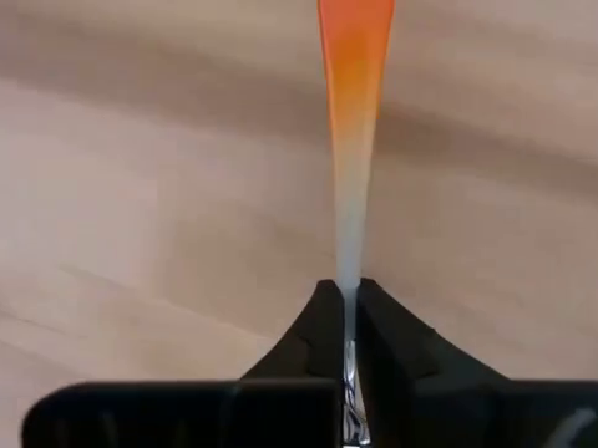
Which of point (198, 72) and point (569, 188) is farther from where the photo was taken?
point (198, 72)

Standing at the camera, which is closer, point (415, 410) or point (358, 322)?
point (415, 410)

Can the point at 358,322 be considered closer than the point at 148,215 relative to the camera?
Yes

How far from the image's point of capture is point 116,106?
0.502 feet

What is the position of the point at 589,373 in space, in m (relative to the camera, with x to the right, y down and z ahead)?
(0.095, 0.049, 0.127)

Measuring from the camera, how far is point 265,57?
137 mm

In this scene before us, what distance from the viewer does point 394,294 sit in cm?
13.9

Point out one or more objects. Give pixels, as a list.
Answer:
- orange-handled fork [354,75]

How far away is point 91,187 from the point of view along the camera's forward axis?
6.35 inches

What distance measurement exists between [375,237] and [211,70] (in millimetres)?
81

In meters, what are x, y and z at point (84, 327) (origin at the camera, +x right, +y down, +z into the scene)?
(-0.091, 0.044, 0.174)

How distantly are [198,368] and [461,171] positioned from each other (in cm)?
12.4

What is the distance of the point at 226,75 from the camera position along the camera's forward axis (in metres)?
0.14

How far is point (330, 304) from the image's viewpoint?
0.09 meters

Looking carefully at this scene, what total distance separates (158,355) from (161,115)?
9.6 cm

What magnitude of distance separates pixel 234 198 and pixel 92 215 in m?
0.06

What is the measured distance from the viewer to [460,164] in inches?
5.00

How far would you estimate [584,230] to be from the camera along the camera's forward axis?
12.1cm
